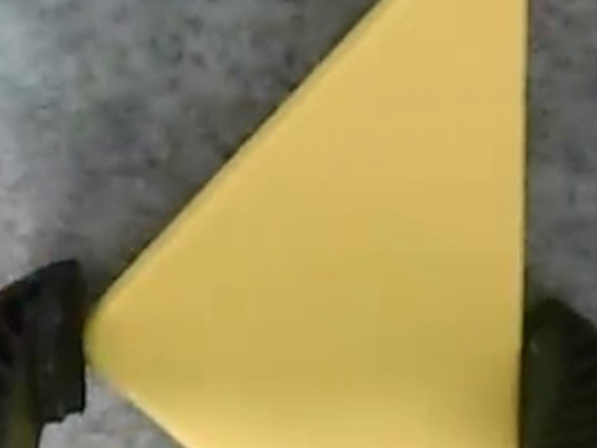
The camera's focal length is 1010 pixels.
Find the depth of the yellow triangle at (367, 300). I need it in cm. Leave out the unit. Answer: 11.4
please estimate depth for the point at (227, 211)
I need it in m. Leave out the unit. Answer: 0.111
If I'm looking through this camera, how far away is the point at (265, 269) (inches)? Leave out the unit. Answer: 4.4
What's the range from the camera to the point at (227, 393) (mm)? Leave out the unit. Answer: 117
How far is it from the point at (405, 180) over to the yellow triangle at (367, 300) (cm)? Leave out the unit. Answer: 1.4
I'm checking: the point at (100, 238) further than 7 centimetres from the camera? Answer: Yes.
